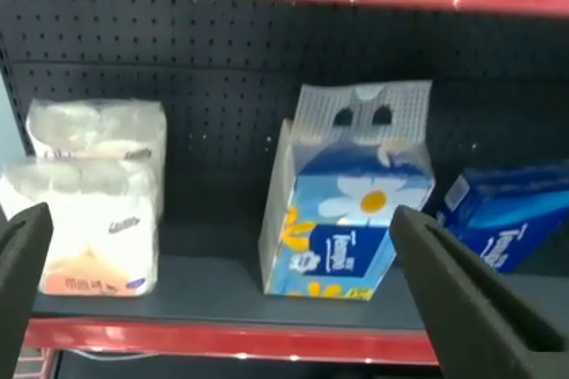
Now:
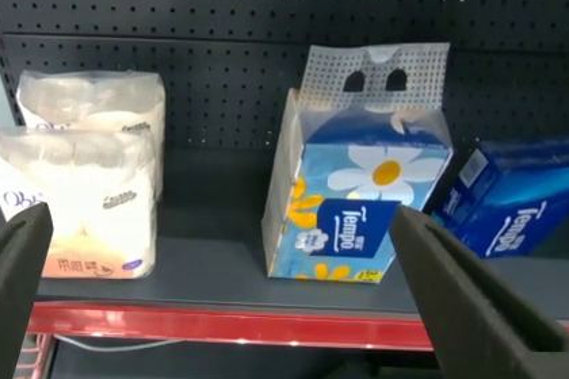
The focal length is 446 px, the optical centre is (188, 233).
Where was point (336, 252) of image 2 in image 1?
[328, 272]
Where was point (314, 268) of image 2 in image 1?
[308, 287]
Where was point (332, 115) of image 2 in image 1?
[322, 148]
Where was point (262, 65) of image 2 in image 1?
[258, 91]
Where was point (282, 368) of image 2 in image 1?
[280, 378]
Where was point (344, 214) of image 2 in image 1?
[335, 238]
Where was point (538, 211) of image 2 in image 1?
[519, 233]
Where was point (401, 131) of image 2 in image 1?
[387, 164]
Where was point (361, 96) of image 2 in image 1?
[349, 130]
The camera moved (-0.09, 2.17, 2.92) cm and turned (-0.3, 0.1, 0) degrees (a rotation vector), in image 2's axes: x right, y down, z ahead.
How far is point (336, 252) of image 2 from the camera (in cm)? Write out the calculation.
Same point in image 1: (328, 272)
Lens distortion: small
Corrected for the turn = (328, 272) rotated by (0.3, -0.1, 0) degrees = (327, 270)
Shift in y = 270 − 252 = 18 px
Pixels from centre = 270 − 233 = 37 px
Depth = (focal length × move down − pixels from centre × move ahead) ÷ shift = (446 × 2.17 − 37 × 2.92) ÷ 18 = (967.82 − 108.04) ÷ 18 = 859.78 ÷ 18 = 47.8 cm
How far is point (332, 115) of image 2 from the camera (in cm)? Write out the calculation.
Same point in image 1: (322, 148)
Lens distortion: small
Corrected for the turn = (322, 148) rotated by (0.3, -0.1, 0) degrees = (321, 146)
Shift in y = 146 − 115 = 31 px
Pixels from centre = 146 − 233 = -87 px
Depth = (focal length × move down − pixels from centre × move ahead) ÷ shift = (446 × 2.17 − (-87) × 2.92) ÷ 31 = (967.82 − (-254.04)) ÷ 31 = 1221.86 ÷ 31 = 39.4 cm
